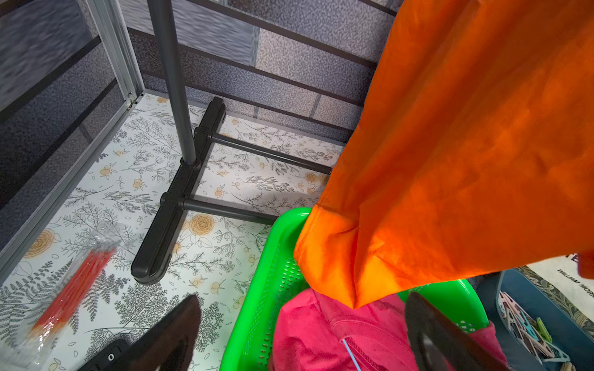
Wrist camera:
Does the orange fabric t-shirt at (458,194) appear somewhere other than right of the photo's centre?
no

Nudging the orange fabric t-shirt at (458,194) so it sits nearer the image's vertical centre line means moving it which way, left or right?
left

